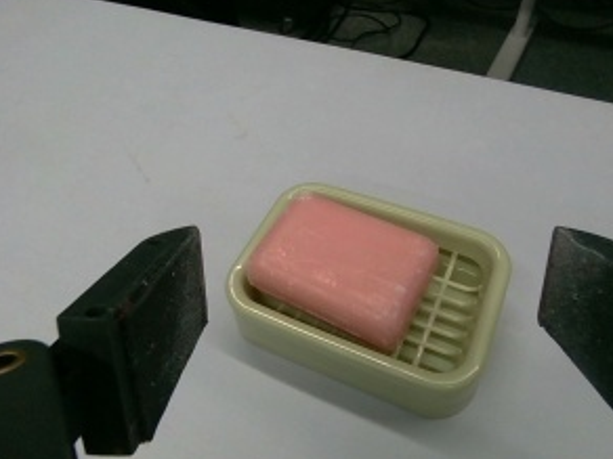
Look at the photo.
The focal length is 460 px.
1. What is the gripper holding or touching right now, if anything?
Nothing; its jaws are open.
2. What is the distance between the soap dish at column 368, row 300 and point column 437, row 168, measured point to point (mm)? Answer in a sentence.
The distance of the soap dish at column 368, row 300 from point column 437, row 168 is about 133 mm.
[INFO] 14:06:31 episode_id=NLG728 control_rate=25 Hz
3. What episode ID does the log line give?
NLG728
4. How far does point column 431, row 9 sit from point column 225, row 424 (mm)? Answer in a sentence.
Taking depth into account, point column 225, row 424 and point column 431, row 9 are 1654 mm apart.
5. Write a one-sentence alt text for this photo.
A pink bar of soap rests in a pale green soap dish on a white table, between the two dark jaws of a gripper.
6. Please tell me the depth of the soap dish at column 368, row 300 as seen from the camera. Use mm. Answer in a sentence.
Along the camera's viewing axis, the soap dish at column 368, row 300 is 189 mm out.
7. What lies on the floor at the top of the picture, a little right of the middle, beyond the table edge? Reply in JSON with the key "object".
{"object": "dark cables"}
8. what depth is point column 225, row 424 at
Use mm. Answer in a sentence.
Point column 225, row 424 lies at roughly 209 mm from the camera.
